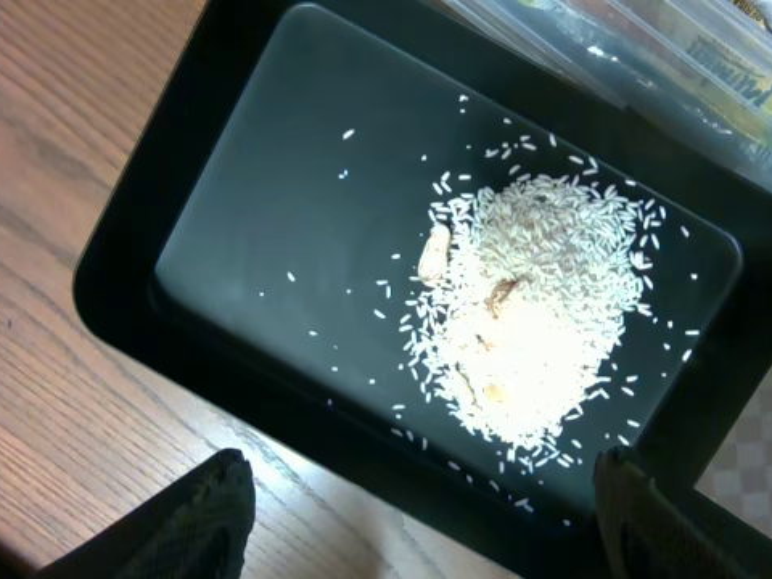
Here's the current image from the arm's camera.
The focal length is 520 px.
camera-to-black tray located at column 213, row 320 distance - 26 cm
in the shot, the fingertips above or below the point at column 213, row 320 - below
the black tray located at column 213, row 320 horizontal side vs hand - left
